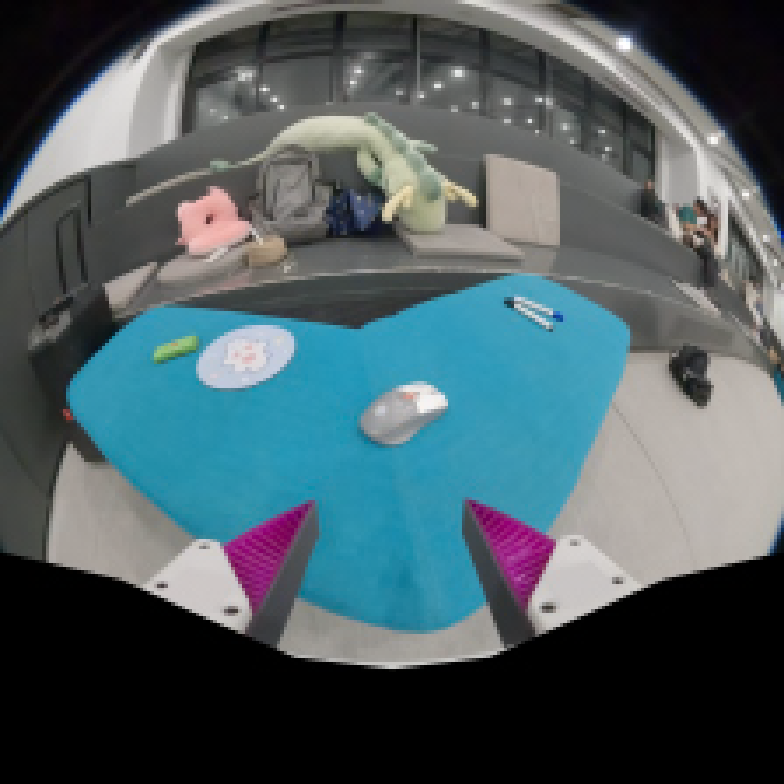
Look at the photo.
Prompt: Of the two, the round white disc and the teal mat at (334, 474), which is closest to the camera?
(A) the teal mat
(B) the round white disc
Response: (A)

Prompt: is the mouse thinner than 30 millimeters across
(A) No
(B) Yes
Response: (A)

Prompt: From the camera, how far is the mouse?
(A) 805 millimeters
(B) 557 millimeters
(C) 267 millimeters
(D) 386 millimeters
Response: (D)

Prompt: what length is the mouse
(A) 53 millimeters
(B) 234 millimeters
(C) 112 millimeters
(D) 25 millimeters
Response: (C)

